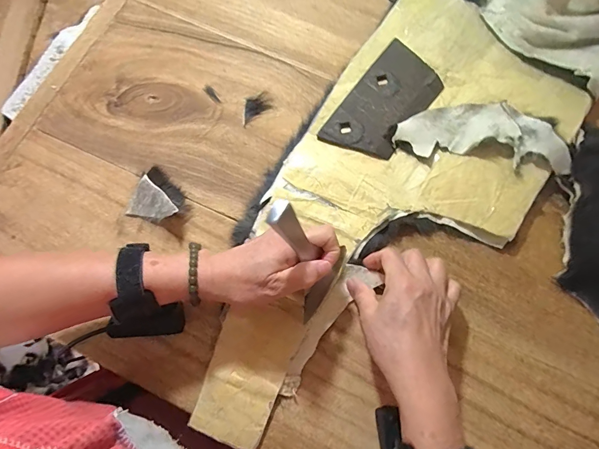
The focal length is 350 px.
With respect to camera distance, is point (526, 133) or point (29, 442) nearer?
point (29, 442)

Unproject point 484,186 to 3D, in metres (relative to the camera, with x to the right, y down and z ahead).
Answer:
(0.214, -0.044, 0.411)

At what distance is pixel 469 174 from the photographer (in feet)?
1.370

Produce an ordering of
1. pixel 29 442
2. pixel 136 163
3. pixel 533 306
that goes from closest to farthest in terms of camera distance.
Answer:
pixel 29 442, pixel 533 306, pixel 136 163

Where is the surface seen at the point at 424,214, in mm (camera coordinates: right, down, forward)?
(143, -11, 406)

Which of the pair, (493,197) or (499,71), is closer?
(493,197)

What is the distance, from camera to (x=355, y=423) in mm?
360

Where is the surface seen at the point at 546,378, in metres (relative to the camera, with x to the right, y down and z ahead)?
(0.259, 0.161, 0.371)

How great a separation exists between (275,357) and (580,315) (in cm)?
33.4

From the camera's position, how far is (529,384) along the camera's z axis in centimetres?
37.0

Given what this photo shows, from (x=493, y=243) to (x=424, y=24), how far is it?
30.4 centimetres

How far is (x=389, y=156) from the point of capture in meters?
0.436

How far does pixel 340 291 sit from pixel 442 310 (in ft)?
0.357

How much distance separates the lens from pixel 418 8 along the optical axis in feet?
1.586

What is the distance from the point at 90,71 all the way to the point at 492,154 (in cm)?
52.4

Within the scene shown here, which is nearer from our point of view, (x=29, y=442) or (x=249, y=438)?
(x=29, y=442)

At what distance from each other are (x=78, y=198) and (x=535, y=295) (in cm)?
54.0

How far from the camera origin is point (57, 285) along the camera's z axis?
0.952ft

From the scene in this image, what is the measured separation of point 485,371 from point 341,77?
0.386m

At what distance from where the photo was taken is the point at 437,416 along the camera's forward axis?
0.269 meters

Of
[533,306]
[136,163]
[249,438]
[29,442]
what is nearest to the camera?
[29,442]

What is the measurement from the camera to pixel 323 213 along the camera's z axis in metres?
0.409

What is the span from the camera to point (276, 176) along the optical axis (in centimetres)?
42.5
